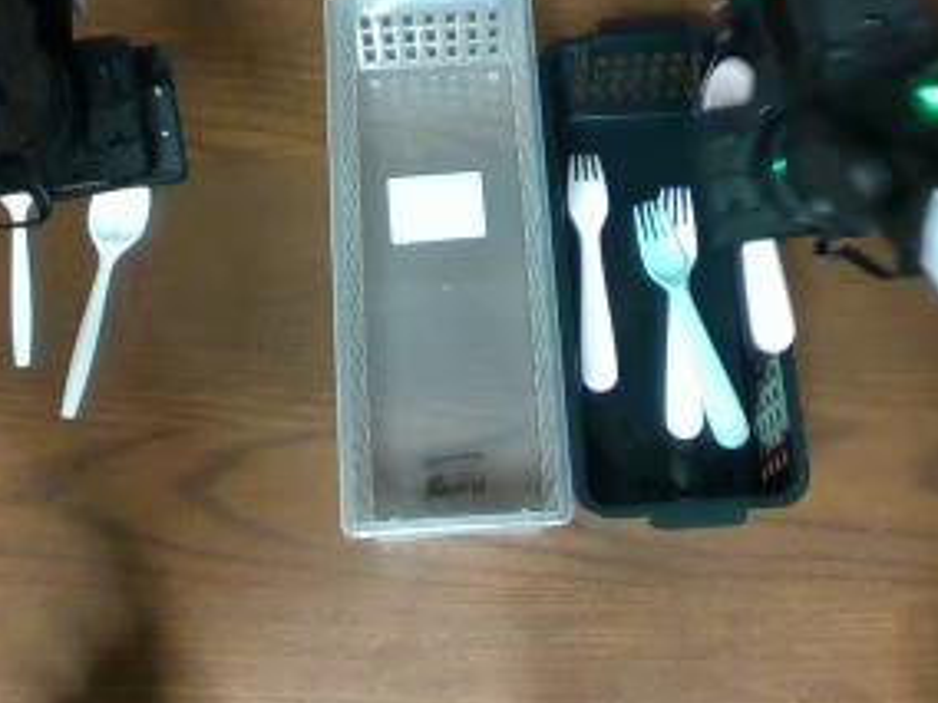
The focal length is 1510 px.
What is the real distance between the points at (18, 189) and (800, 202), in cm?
35.2
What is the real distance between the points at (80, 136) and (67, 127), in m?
0.021
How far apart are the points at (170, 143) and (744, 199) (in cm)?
27.1
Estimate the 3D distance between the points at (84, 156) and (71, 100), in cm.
3.3
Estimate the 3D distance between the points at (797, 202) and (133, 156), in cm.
30.1
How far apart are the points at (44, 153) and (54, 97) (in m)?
0.030
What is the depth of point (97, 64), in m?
0.682
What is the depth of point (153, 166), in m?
0.696
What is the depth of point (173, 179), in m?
0.695
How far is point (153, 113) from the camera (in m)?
0.699
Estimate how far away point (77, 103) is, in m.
0.663
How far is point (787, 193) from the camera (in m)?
0.690
